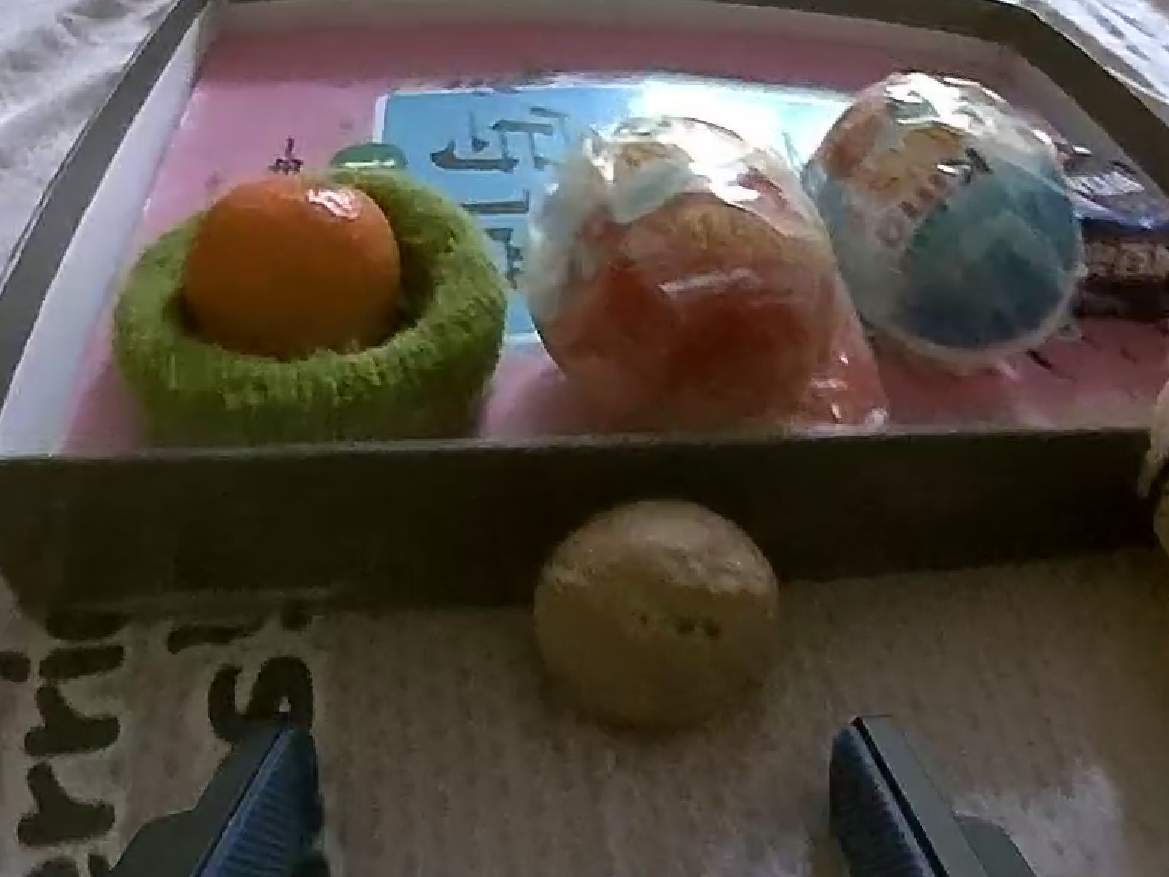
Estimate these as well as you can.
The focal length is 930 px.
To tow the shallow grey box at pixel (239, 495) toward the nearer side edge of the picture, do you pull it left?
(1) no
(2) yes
2
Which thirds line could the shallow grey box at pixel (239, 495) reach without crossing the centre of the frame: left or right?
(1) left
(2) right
1
